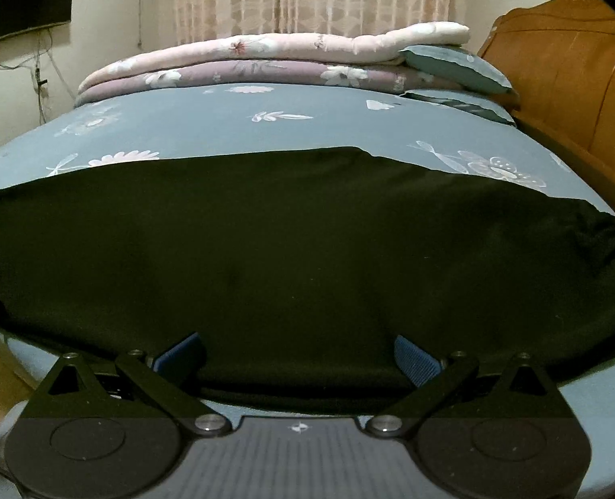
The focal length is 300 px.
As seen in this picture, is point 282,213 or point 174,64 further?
point 174,64

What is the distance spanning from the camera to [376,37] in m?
0.871

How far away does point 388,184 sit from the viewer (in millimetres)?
261

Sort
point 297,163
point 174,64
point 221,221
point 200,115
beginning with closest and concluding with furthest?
1. point 221,221
2. point 297,163
3. point 200,115
4. point 174,64

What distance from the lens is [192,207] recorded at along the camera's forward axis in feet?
0.776

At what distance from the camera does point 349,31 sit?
1.932 meters

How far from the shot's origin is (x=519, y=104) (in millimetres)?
806

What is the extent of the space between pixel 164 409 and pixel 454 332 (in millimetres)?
152

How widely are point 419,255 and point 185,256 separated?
160 mm

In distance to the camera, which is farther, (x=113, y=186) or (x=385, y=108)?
(x=385, y=108)

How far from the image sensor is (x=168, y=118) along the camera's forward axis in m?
0.552

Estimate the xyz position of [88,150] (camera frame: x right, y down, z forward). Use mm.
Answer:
(-399, -190, 421)

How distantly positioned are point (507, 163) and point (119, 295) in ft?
1.954

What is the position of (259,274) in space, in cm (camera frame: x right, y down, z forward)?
(-2.9, 1.5, 18.3)

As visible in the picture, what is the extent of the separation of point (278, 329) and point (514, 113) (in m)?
1.186

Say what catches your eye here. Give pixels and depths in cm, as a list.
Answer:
- curtain (309,11): 187.1 cm
- blue pillow (454,67): 81.1 cm

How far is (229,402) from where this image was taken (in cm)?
12.6

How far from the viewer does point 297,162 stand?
0.295m
